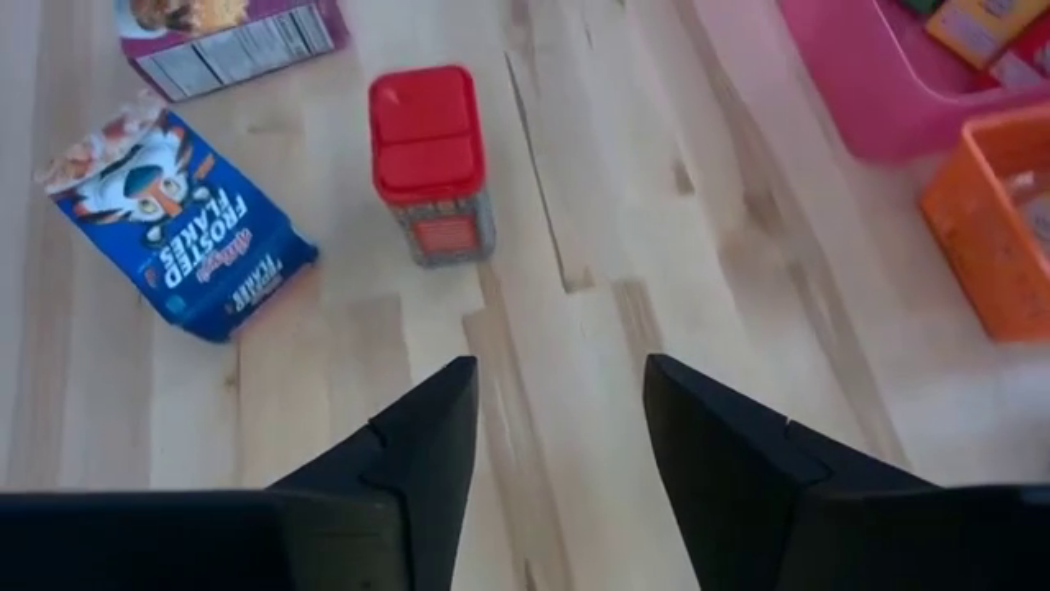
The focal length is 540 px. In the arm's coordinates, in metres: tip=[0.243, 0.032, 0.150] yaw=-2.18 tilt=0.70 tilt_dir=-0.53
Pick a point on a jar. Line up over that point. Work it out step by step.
Jar: pixel (430, 164)
Going straight down, the gripper lands at: (566, 441)
Error right in the picture ≈ -0.054 m
Error up in the picture ≈ 0.105 m
Picture right, in the arm's axes = (cos(yaw), sin(yaw)) = (cos(-2.18), sin(-2.18)) = (-0.572, -0.820)
Picture up, in the arm's axes = (-sin(yaw), cos(yaw)) = (0.820, -0.572)
Move = error right × picture right + error up × picture up = -0.054 × (-0.572, -0.820) + 0.105 × (0.820, -0.572) = (0.117, -0.016) m
Target = tip + move = (0.243, 0.032) + (0.117, -0.016) = (0.360, 0.016) m
Distance to move = √(0.117² + (-0.016)²) = 0.118 m
Already lined up (within 0.02 m)? 0.118 ≥ 0.02, so no
